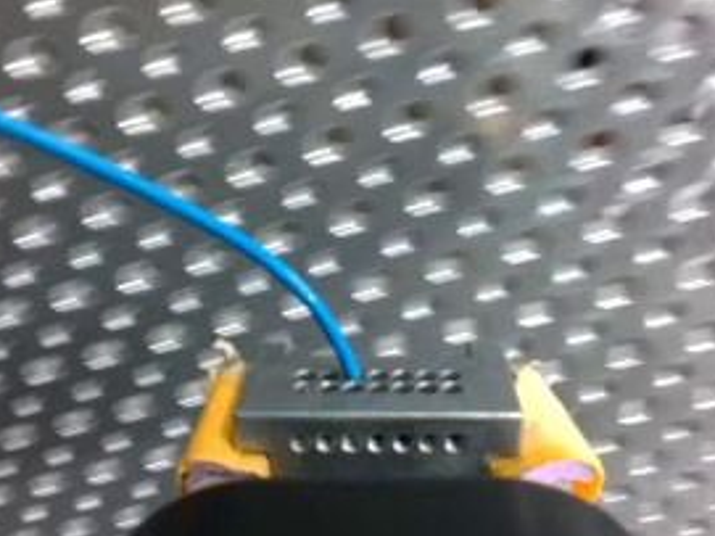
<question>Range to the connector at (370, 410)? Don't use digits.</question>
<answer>eleven centimetres</answer>
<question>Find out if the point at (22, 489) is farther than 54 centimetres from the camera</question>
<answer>no</answer>
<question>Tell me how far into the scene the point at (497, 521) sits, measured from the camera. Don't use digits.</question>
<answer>eight centimetres</answer>
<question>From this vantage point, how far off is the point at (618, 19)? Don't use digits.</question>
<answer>seventeen centimetres</answer>
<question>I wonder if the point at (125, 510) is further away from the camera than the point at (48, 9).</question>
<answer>yes</answer>
